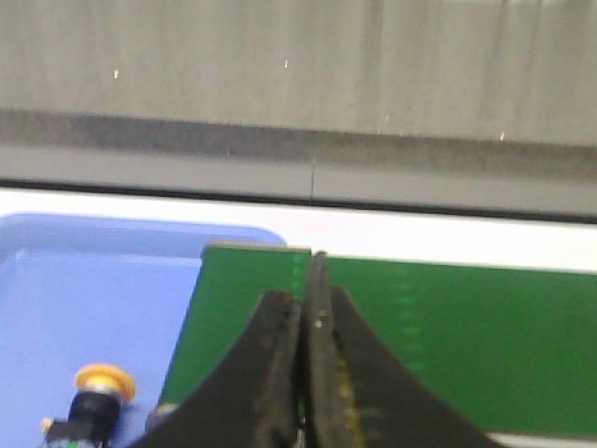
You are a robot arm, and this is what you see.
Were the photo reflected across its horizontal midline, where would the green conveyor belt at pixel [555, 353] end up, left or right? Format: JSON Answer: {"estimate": "right"}
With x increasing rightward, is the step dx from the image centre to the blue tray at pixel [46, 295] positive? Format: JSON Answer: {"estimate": "no"}
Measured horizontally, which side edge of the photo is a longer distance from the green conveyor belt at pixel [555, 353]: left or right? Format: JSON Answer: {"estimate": "left"}
